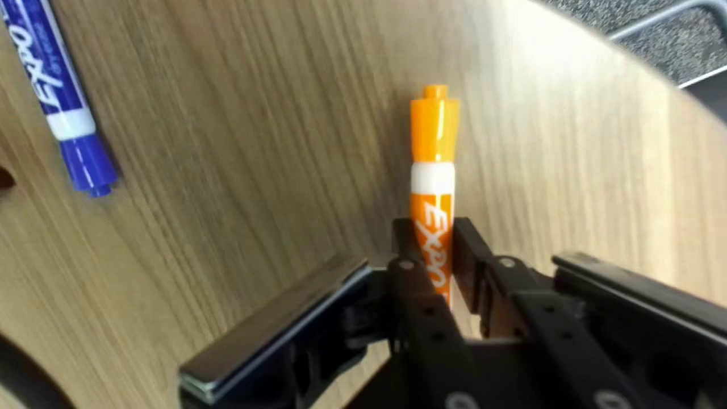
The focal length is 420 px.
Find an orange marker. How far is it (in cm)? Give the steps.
Pixel: (435, 109)
Edge pixels: (410, 195), (453, 196)
Span in pixels = √((453 - 410)² + (196 - 195)²) = 43 px
Physical span ≈ 1.7 cm
Depth = focal length × physical span / span in pixels = 420 × 1.7 / 43 = 16.6 cm
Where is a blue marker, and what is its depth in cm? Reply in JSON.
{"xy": [29, 17], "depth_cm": 17.5}
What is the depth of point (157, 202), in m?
0.21
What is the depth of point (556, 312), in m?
0.10
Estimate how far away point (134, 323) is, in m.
0.24
